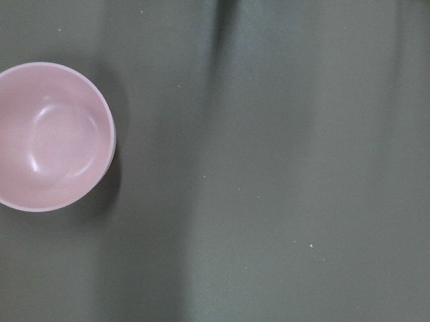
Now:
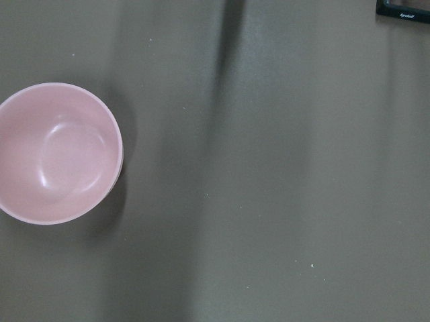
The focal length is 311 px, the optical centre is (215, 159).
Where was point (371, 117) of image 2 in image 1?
[377, 92]
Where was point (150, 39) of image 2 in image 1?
[141, 12]
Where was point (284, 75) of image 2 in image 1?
[285, 49]
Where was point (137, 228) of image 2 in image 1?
[133, 212]
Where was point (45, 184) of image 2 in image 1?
[36, 169]
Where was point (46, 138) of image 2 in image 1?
[35, 121]
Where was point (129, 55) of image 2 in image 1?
[118, 29]
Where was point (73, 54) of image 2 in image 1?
[59, 29]
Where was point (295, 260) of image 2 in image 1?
[295, 242]
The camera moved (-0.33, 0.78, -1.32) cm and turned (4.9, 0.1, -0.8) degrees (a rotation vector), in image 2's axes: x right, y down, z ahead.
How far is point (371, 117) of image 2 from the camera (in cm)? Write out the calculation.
Same point in image 1: (377, 92)
Lens distortion: small
Without the rotation = (377, 92) rotated by (-4.9, -0.1, 0.8) degrees = (375, 122)
Disparity in y = 122 - 117 = 5 px, too small to triangulate
Depth ≈ 34.9 cm
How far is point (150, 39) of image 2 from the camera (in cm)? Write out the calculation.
Same point in image 1: (141, 12)
Lens distortion: small
Without the rotation = (141, 12) rotated by (-4.9, -0.1, 0.8) degrees = (145, 42)
Disparity in x = 145 - 150 = -5 px, too small to triangulate
Depth ≈ 35.7 cm
